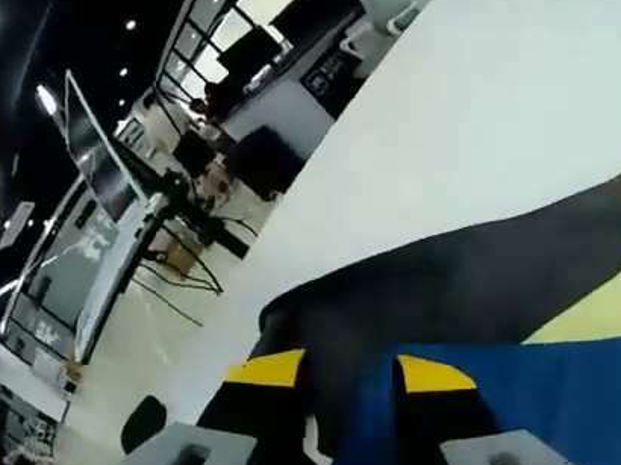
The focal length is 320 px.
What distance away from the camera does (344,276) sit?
211mm

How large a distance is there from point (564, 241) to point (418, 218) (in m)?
0.11

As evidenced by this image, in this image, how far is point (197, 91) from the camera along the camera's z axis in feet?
17.15

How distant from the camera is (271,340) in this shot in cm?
21.5

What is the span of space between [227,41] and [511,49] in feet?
15.35

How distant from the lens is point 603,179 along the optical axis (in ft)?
0.40

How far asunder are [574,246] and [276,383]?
150 mm

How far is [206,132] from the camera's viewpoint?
3599mm

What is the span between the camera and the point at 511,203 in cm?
17.0

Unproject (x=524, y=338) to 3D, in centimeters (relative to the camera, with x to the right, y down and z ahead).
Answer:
(9.6, 5.1, 11.7)

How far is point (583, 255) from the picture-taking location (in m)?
0.11

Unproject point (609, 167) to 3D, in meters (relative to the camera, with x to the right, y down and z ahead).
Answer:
(0.172, -0.035, 0.122)

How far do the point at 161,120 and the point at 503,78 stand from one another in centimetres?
384.1

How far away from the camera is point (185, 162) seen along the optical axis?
3.50 meters

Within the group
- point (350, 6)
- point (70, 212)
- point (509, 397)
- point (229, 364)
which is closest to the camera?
point (509, 397)

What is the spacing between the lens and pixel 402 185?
26.4cm

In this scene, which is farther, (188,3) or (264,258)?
(188,3)

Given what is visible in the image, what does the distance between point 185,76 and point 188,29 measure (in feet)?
3.69

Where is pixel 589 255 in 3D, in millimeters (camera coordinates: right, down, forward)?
(134, 14, 111)

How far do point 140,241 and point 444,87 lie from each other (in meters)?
0.42

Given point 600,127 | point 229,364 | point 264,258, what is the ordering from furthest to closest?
point 264,258 → point 229,364 → point 600,127

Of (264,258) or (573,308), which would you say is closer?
(573,308)

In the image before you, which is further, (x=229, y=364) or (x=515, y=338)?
(x=229, y=364)
